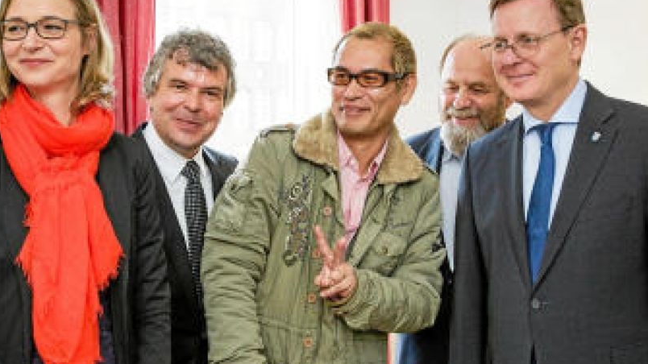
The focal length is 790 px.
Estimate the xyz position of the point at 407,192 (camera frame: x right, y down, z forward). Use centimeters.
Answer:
(18, 2, 174)

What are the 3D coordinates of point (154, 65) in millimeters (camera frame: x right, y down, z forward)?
(-440, -302, 2055)

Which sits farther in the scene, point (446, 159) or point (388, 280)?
point (446, 159)

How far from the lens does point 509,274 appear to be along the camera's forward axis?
5.40 feet

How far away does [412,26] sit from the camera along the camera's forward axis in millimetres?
4248

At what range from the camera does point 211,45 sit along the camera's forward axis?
2032mm

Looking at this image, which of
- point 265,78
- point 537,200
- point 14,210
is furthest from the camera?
point 265,78

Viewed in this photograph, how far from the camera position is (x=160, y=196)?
5.92ft

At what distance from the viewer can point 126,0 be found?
295 cm

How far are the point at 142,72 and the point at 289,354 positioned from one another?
5.58 ft

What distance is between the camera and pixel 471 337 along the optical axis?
175 centimetres

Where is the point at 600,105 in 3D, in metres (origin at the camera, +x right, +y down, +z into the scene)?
(0.57, -0.16, 1.64)

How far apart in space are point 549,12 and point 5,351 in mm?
1276

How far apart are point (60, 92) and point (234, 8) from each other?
2104 millimetres

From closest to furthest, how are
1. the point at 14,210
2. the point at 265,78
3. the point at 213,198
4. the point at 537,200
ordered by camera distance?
1. the point at 14,210
2. the point at 537,200
3. the point at 213,198
4. the point at 265,78

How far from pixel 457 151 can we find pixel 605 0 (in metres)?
2.10

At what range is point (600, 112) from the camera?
5.36ft

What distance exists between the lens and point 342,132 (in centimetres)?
176

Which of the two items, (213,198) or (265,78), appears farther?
(265,78)

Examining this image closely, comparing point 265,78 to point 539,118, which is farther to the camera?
point 265,78

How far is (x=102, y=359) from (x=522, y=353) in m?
0.83

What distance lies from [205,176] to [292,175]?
1.45 ft

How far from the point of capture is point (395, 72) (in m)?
1.77
